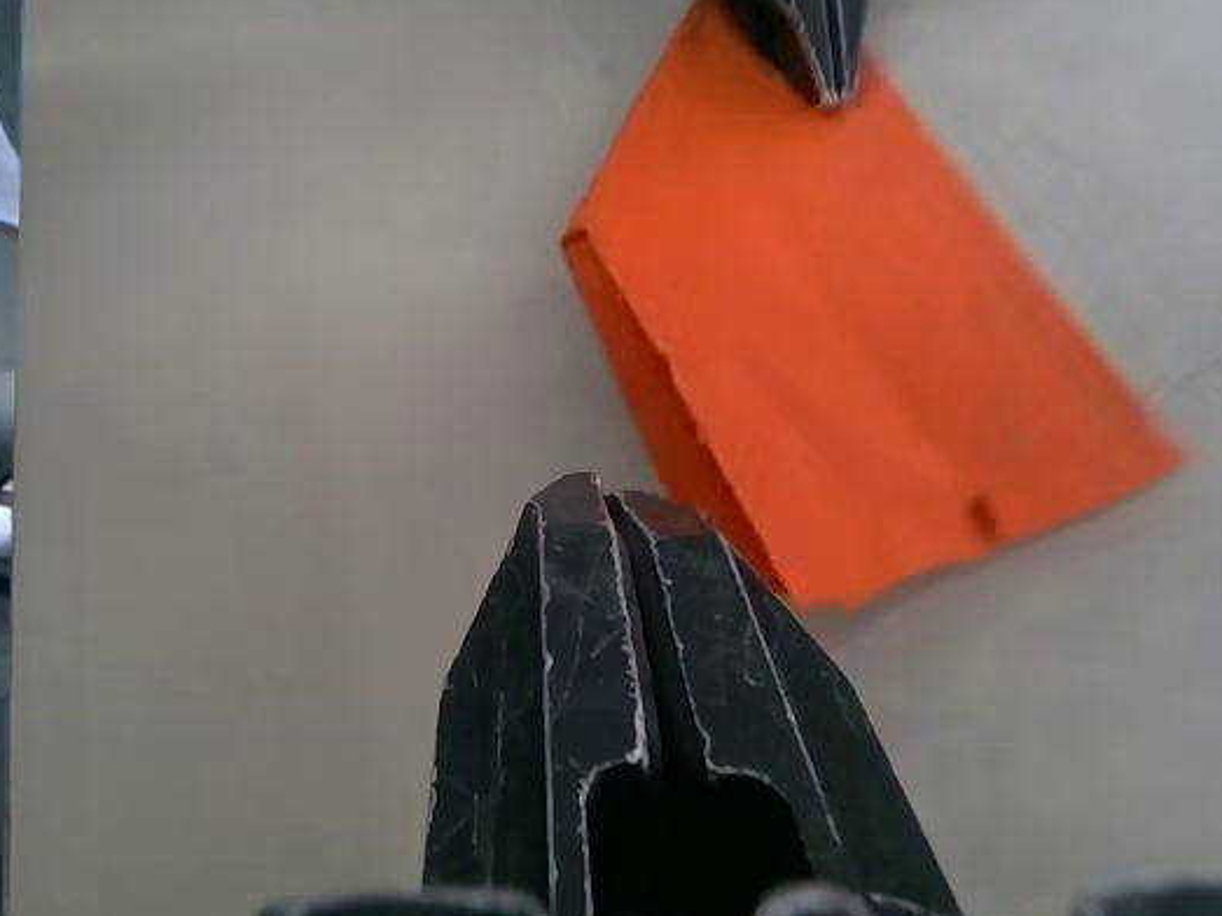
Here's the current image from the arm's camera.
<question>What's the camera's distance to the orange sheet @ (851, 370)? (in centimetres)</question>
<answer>14.9 centimetres.</answer>
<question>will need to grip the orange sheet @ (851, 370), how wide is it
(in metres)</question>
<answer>0.100 metres.</answer>
